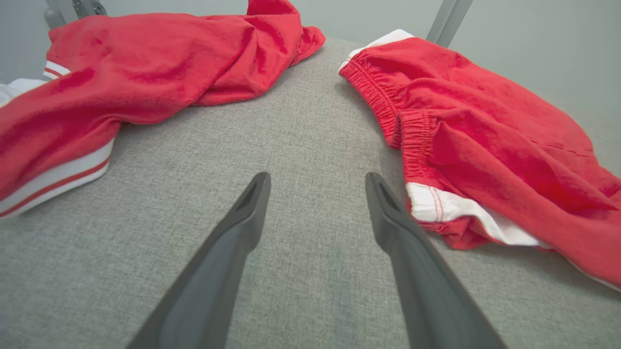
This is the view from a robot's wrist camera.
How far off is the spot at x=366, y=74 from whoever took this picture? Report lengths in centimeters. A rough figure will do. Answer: About 22 centimeters.
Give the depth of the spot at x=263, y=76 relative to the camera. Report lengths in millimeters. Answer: About 217 millimeters.
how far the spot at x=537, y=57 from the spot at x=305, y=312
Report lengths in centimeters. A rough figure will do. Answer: About 87 centimeters.
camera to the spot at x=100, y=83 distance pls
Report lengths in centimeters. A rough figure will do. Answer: About 14 centimeters.
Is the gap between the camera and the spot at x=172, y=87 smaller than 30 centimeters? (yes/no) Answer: Yes.
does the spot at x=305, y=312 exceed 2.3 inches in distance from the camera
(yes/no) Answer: Yes.
